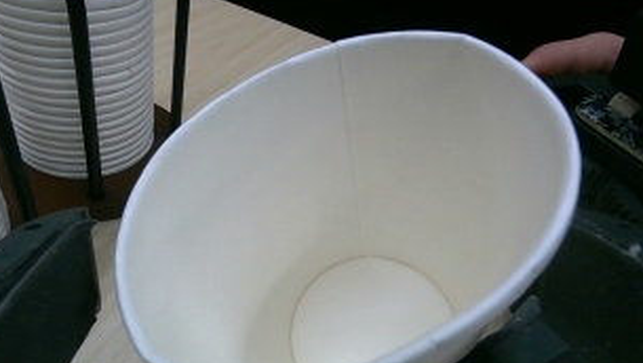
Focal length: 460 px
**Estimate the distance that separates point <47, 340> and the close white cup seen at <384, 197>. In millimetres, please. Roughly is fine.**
79 mm

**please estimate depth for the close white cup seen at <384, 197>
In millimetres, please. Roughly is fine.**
115 mm

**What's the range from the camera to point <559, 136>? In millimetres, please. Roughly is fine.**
69 mm

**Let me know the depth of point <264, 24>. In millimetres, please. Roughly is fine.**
447 mm

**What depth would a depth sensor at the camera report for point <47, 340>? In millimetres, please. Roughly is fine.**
74 mm

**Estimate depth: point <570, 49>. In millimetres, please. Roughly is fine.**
181 mm

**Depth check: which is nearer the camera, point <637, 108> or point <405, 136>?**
point <405, 136>

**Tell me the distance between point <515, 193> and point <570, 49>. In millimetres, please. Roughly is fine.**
127 mm

